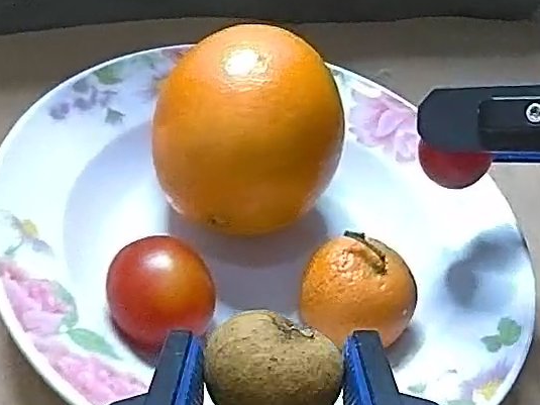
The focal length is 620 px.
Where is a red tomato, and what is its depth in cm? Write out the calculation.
Position in the image: (160, 292)
Opposite edges: (110, 314), (208, 268)
Apparent span = sqrt((208 - 110)^2 + (314 - 268)^2) = 108 px
Real span ≈ 3.1 cm
Depth = focal length * real span / apparent span = 620 * 3.1 / 108 = 17.8 cm
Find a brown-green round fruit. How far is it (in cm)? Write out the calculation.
Position in the image: (274, 373)
Opposite edges: (205, 346), (334, 403)
Apparent span = sqrt((334 - 205)^2 + (403 - 346)^2) = 141 px
Real span ≈ 2.7 cm
Depth = focal length * real span / apparent span = 620 * 2.7 / 141 = 11.9 cm
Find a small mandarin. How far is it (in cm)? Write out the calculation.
Position in the image: (359, 289)
Opposite edges: (307, 265), (409, 322)
Apparent span = sqrt((409 - 307)^2 + (322 - 265)^2) = 117 px
Real span ≈ 3.6 cm
Depth = focal length * real span / apparent span = 620 * 3.6 / 117 = 19.1 cm
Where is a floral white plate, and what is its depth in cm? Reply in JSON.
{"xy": [75, 216], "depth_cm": 19.4}
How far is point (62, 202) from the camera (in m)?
0.192
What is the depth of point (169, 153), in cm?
18.9
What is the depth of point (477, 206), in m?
0.224
